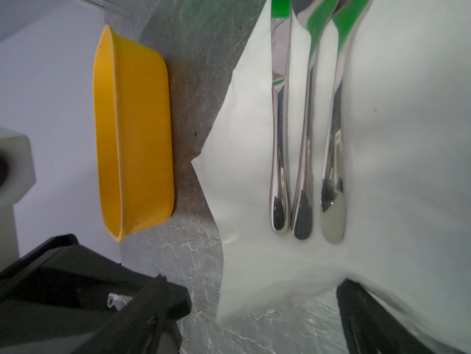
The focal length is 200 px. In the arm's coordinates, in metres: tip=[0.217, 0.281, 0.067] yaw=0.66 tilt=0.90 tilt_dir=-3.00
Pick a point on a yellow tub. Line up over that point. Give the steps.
Yellow tub: at (135, 137)
Spot straight below the gripper: (308, 252)
Offset right in the image ≈ -0.186 m
Offset up in the image ≈ 0.076 m
Image right, in the arm's axes = (cos(yaw), sin(yaw)) = (cos(0.66), sin(0.66)) = (0.790, 0.613)
Image up, in the arm's axes = (-sin(yaw), cos(yaw)) = (-0.613, 0.790)
Move = offset right × image right + offset up × image up = -0.186 × (0.790, 0.613) + 0.076 × (-0.613, 0.790) = (-0.194, -0.054) m
Target = tip + move = (0.217, 0.281) + (-0.194, -0.054) = (0.023, 0.227) m
Length of the move = √((-0.194)² + (-0.054)²) = 0.201 m
Lined up before moving (within 0.02 m)? 0.201 ≥ 0.02, so no
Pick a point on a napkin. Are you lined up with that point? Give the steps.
Napkin: at (429, 153)
Spot straight below the gripper: (308, 252)
Offset right in the image ≈ 0.056 m
Offset up in the image ≈ 0.057 m
Image right, in the arm's axes = (cos(yaw), sin(yaw)) = (cos(0.66), sin(0.66)) = (0.790, 0.613)
Image up, in the arm's axes = (-sin(yaw), cos(yaw)) = (-0.613, 0.790)
Move = offset right × image right + offset up × image up = 0.056 × (0.790, 0.613) + 0.057 × (-0.613, 0.790) = (0.009, 0.079) m
Target = tip + move = (0.217, 0.281) + (0.009, 0.079) = (0.226, 0.360) m
Length of the move = √(0.009² + 0.079²) = 0.080 m
Lined up (within 0.02 m)? 0.080 ≥ 0.02, so no
